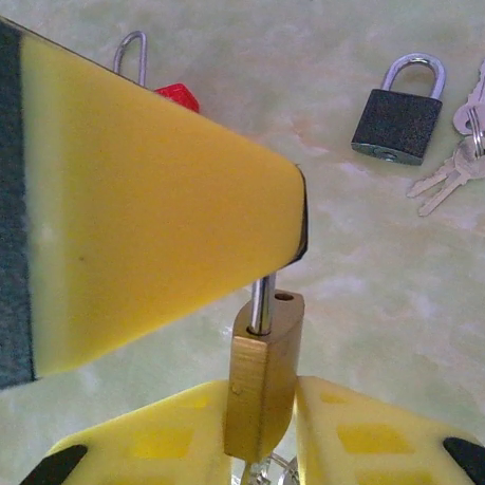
(1) A tray lid slides in from the camera's right side. Which is hidden last: the small brass padlock near (264, 370) or the dark grey padlock near (398, 122)? Return JSON.
Solution: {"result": "the small brass padlock"}
(2) Moving the dark grey padlock near (398, 122) only sideways to close the gap with the small brass padlock near (264, 370), does it go right or left? Return JSON.
Solution: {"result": "left"}
